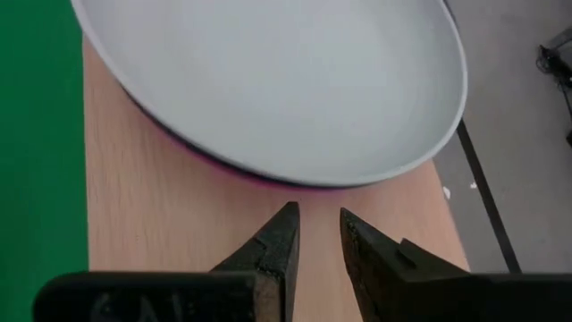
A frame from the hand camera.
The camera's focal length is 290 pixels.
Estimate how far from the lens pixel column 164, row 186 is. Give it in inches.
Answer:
Pixel column 164, row 186 sits 5.3 inches from the camera.
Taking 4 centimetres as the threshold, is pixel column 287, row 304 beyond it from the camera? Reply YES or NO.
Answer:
YES
